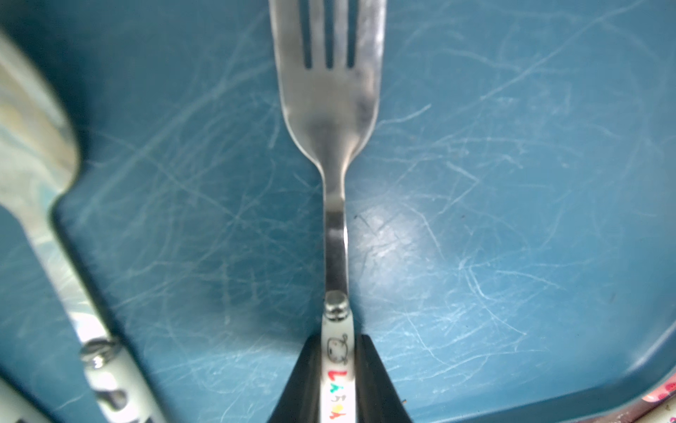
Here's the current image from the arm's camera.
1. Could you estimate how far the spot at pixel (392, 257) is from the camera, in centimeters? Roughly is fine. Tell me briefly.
8 centimetres.
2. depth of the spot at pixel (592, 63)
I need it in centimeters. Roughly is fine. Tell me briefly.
7 centimetres.
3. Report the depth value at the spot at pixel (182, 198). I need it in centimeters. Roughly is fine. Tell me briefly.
6 centimetres or so.
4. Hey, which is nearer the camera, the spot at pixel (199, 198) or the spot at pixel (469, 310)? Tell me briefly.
Pretty sure it's the spot at pixel (199, 198).
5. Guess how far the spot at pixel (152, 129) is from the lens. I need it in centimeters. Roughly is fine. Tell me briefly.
Roughly 6 centimetres.
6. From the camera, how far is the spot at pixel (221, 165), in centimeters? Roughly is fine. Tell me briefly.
The camera is 6 centimetres from the spot at pixel (221, 165).
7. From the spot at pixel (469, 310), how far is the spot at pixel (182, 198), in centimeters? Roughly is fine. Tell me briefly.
Best guess: 12 centimetres.
